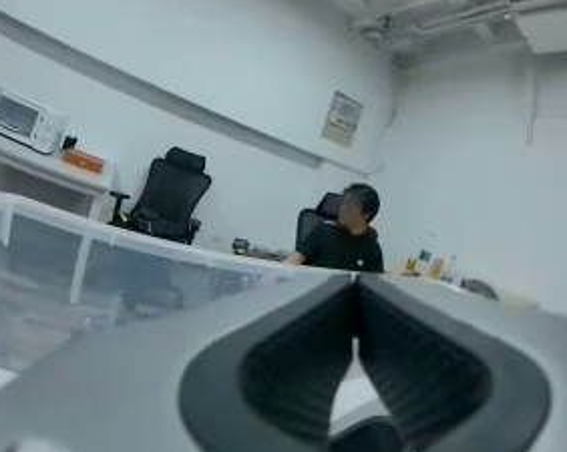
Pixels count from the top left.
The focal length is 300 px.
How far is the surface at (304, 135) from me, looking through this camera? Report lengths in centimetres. Around 300.7 cm
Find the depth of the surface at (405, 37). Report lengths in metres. Around 2.633 m
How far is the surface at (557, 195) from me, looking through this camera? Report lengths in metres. Around 1.814 m
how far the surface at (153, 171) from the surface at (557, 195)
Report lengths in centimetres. Around 321.7 cm
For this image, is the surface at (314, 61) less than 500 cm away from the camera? Yes
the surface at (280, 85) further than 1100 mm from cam Yes
